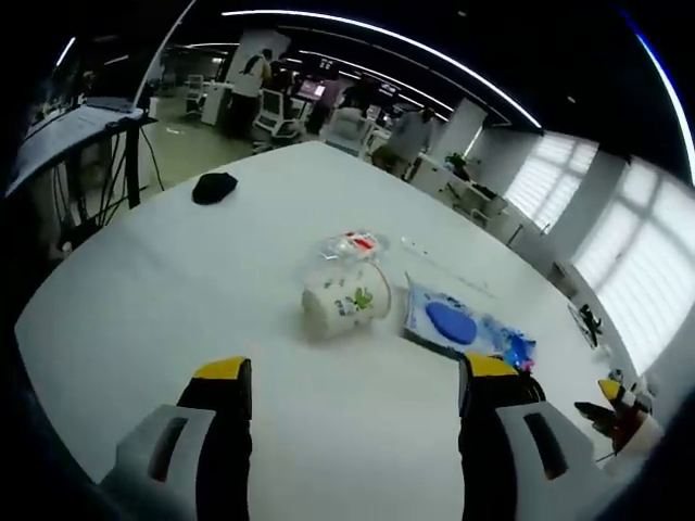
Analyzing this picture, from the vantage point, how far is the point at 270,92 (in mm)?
2034

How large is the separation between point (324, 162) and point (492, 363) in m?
0.762

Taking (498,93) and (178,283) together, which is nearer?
(178,283)

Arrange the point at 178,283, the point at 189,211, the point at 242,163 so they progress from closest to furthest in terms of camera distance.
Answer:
the point at 178,283
the point at 189,211
the point at 242,163

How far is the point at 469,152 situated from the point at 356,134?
4.594 meters

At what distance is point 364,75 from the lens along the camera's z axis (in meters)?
2.485

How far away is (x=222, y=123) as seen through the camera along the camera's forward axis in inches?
108.89

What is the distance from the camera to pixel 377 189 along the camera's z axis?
2.375ft

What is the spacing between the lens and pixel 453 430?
20.0cm

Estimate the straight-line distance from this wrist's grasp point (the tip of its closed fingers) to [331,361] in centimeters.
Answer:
11.9

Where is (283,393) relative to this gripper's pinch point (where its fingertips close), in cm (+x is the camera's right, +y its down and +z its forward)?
(-6.3, 7.4, 5.4)

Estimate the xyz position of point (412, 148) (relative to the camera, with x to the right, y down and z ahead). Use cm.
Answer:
(69.4, -135.5, 252.3)

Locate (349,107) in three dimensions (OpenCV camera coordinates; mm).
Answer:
(-66, -1590, 2046)

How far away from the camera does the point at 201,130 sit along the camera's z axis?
256.8cm

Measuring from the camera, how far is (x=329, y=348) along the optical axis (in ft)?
0.776

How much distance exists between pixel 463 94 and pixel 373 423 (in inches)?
255.64

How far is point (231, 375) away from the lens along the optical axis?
8.3 centimetres

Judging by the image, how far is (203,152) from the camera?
6.829ft

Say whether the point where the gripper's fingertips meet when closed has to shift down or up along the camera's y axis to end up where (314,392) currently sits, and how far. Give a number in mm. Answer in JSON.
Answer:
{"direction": "down", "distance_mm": 77}

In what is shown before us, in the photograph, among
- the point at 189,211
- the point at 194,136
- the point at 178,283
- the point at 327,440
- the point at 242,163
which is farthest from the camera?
the point at 194,136

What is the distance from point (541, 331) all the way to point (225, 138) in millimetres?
3811

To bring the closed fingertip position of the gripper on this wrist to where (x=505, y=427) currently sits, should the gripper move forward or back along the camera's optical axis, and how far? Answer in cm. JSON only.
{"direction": "back", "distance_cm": 7.8}

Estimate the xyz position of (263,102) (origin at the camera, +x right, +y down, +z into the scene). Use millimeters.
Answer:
(-1118, -1897, 2150)

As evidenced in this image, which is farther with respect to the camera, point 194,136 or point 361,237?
point 194,136

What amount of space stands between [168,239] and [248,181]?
0.240 metres

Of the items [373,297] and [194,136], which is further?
[194,136]

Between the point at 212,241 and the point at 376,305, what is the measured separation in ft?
0.772
